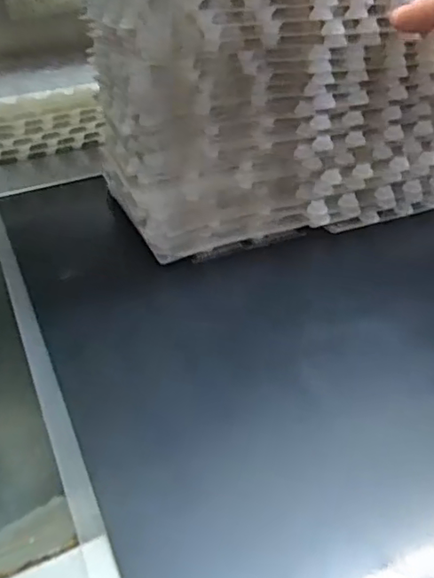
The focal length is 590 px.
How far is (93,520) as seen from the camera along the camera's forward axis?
17.2 cm

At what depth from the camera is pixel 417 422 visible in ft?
0.64

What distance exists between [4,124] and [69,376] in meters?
0.24

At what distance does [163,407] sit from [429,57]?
0.21 m

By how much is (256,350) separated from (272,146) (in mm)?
111

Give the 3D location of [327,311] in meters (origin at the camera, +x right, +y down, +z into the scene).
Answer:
(0.046, 0.009, 0.242)

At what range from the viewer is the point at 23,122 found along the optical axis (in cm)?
39.5

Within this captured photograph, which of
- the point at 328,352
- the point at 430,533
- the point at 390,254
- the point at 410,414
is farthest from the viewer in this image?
the point at 390,254

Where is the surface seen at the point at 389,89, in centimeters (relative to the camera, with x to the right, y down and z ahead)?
(8.6, -9.9, 28.2)

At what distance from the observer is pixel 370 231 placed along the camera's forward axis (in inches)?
11.98

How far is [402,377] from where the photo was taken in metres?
0.21

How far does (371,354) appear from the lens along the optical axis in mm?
223

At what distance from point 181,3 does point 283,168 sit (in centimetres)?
9.5

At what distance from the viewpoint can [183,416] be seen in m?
0.20

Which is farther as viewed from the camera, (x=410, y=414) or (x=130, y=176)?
(x=130, y=176)

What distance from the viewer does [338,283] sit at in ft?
0.85

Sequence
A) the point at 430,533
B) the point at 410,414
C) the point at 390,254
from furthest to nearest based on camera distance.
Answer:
1. the point at 390,254
2. the point at 410,414
3. the point at 430,533

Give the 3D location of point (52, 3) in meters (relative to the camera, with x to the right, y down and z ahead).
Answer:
(-0.136, -0.236, 0.477)

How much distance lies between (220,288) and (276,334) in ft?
0.14

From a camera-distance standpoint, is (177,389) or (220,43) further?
(220,43)

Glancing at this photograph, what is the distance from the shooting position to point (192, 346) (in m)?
0.23

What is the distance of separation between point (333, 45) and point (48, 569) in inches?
8.88
